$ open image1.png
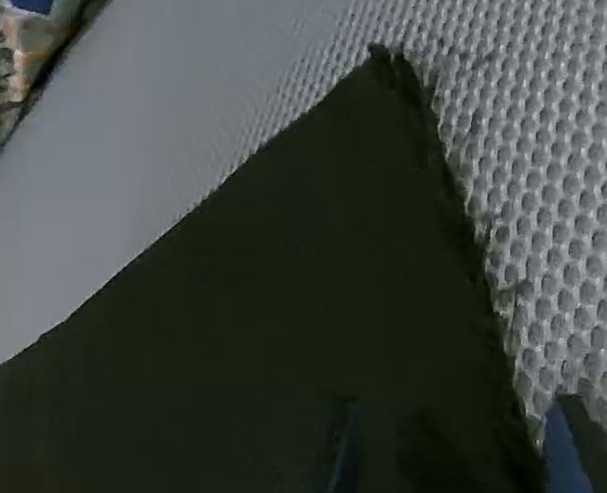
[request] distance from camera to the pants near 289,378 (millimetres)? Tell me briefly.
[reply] Approximately 168 millimeters.
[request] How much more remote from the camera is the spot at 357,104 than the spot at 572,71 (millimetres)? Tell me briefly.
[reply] I'd say 47 millimeters.
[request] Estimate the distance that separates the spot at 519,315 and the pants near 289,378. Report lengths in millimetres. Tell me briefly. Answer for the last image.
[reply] 73 millimeters or so.
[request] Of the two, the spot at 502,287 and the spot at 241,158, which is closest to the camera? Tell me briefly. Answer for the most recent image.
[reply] the spot at 502,287
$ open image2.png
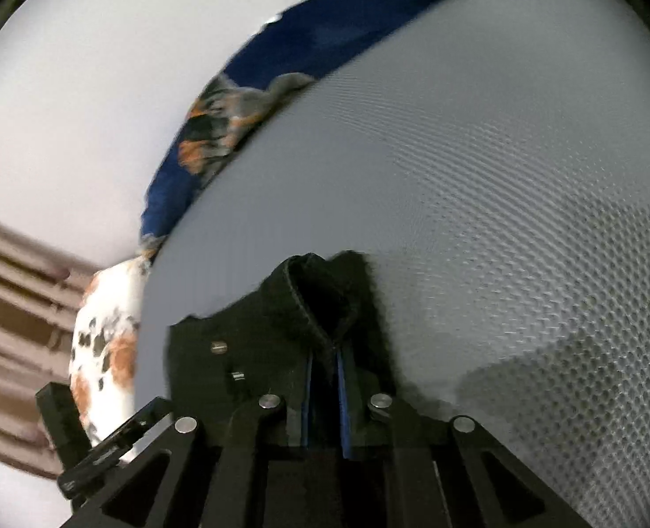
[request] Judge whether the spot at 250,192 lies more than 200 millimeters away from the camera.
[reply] Yes.
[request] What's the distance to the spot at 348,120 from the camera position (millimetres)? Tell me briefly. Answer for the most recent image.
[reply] Looks like 245 millimeters.
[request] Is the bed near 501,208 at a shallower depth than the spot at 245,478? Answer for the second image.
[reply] No.
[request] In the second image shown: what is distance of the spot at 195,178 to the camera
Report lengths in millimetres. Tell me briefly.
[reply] About 473 millimeters.
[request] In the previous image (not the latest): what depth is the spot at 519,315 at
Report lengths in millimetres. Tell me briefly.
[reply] That's 125 millimeters.
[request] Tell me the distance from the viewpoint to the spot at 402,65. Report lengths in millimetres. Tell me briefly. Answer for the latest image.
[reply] The camera is 220 millimeters from the spot at 402,65.
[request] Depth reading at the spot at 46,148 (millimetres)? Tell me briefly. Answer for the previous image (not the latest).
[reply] 483 millimeters.
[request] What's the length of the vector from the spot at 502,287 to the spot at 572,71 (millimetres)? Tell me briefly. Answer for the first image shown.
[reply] Roughly 60 millimeters in a straight line.
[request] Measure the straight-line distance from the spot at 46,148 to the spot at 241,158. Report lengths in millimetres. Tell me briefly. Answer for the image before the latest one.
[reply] Around 337 millimeters.
